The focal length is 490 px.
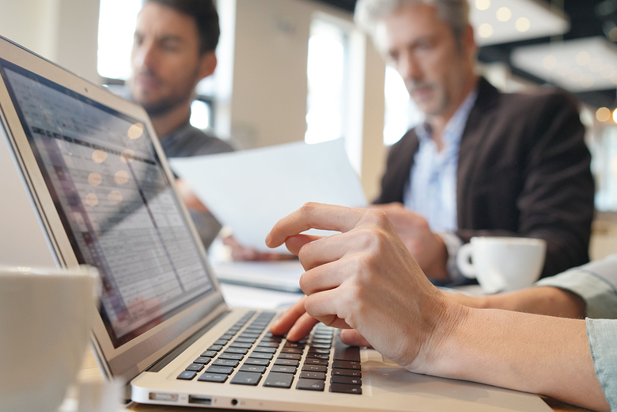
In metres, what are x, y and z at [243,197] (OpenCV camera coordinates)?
(-0.12, -0.02, 0.92)

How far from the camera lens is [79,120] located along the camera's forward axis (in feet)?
1.34

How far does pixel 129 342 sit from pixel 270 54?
3.90 metres

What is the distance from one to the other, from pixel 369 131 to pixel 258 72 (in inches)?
57.6

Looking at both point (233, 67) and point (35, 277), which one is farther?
point (233, 67)

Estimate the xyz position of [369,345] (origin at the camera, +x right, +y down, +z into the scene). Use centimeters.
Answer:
(6, 13, 47)

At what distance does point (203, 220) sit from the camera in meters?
1.21

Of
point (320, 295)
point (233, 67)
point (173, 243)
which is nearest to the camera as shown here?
point (320, 295)

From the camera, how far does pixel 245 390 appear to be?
32 centimetres

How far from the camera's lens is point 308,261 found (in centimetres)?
40

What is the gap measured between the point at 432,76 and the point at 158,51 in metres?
0.81

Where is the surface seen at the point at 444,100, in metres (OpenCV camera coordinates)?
(0.43, -0.33, 1.54)

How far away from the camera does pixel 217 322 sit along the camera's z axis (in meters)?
0.55

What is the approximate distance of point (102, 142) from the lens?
0.44 m

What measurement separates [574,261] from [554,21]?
4673mm

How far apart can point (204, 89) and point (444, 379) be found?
3.62m

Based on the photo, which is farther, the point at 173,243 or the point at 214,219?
the point at 214,219

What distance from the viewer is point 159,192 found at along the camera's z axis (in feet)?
1.75

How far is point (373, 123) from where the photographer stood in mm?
4991

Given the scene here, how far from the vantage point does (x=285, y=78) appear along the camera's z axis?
413 cm

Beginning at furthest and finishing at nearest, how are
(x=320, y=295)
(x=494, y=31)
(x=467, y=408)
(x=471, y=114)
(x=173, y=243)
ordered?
(x=494, y=31), (x=471, y=114), (x=173, y=243), (x=320, y=295), (x=467, y=408)

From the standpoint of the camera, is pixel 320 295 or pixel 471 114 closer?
pixel 320 295

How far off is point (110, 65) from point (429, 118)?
105 centimetres
